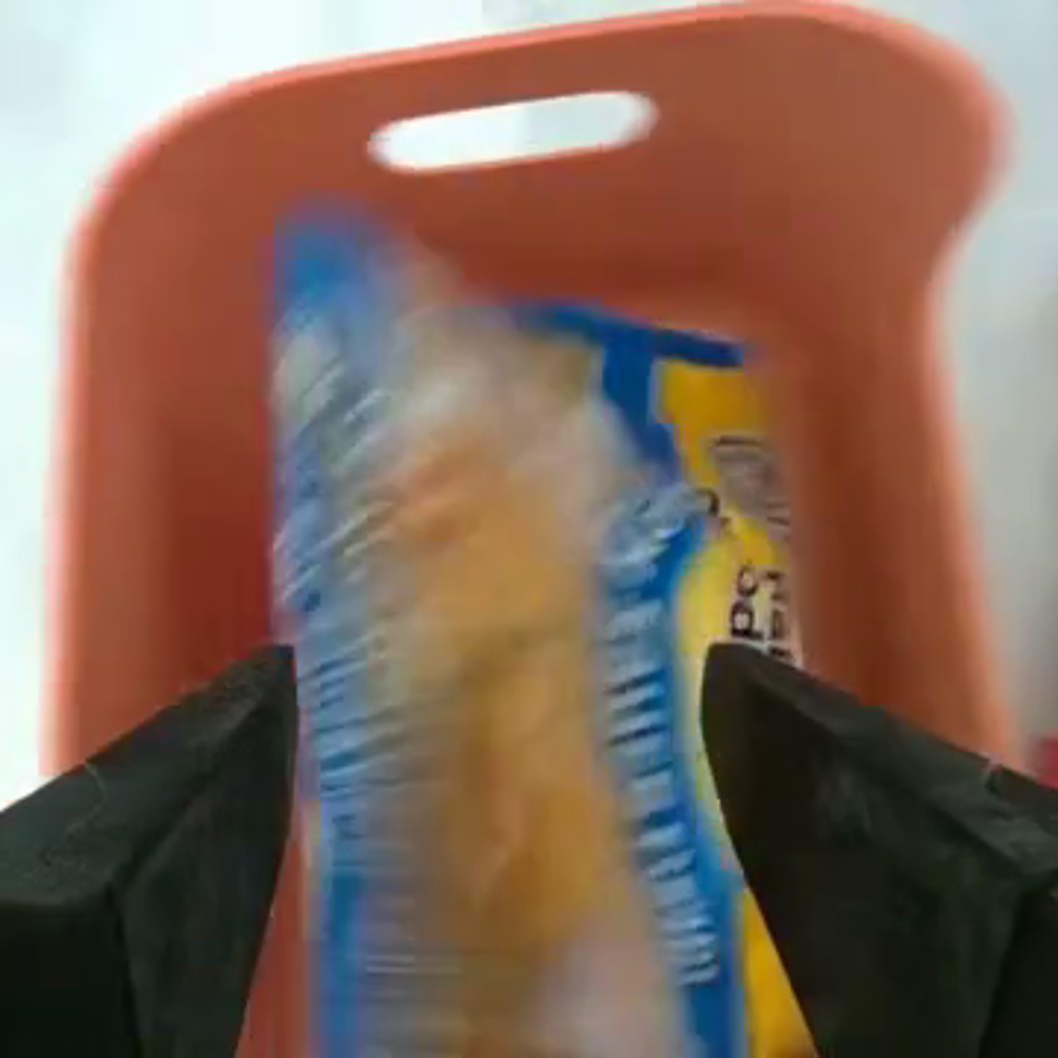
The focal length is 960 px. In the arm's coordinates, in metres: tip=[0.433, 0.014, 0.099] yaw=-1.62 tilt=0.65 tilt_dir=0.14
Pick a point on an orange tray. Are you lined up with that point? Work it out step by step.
Orange tray: at (756, 224)
Spot straight below the gripper: (538, 755)
Gap right in the picture ≈ 0.046 m
Gap up in the picture ≈ 0.092 m
Picture right, in the arm's axes = (cos(yaw), sin(yaw)) = (cos(-1.62), sin(-1.62)) = (-0.049, -0.999)
Picture up, in the arm's axes = (-sin(yaw), cos(yaw)) = (0.999, -0.049)
Move = gap right × picture right + gap up × picture up = 0.046 × (-0.049, -0.999) + 0.092 × (0.999, -0.049) = (0.090, -0.050) m
New position = tip + move = (0.433, 0.014) + (0.090, -0.050) = (0.523, -0.036) m
Length of the move = √(0.090² + (-0.050)²) = 0.103 m
Lined up (within 0.02 m)? 0.103 ≥ 0.02, so no
